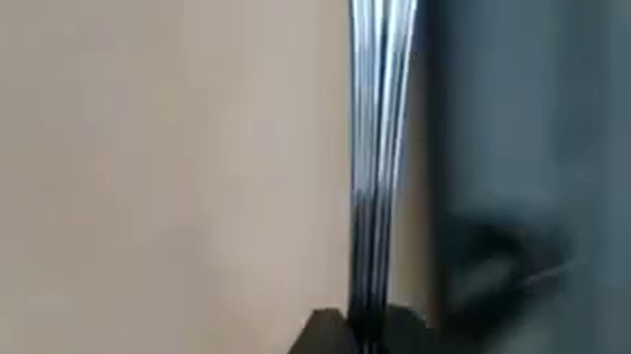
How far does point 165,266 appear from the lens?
0.850ft

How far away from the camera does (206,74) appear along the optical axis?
25.6 cm

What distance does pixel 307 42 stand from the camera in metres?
0.28

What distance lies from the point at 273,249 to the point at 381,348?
198 millimetres

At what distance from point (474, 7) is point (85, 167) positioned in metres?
0.18

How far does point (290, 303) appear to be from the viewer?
0.30 meters

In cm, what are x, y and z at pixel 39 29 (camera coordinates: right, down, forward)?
(-8.7, -4.6, 22.0)

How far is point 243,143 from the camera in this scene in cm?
27.0

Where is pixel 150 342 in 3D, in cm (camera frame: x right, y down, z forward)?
(-6.3, 6.3, 26.1)

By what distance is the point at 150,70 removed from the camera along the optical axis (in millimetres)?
243

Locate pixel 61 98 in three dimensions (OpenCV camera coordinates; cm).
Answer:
(-8.3, -2.6, 22.8)

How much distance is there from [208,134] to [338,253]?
0.08 meters

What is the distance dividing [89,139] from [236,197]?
0.06 meters

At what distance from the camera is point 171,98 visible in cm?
25.0

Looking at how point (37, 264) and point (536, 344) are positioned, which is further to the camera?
point (536, 344)

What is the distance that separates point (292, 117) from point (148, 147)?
62 millimetres

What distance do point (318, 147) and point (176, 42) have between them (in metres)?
0.07

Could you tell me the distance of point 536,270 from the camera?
357mm

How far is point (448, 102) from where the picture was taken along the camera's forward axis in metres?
0.31
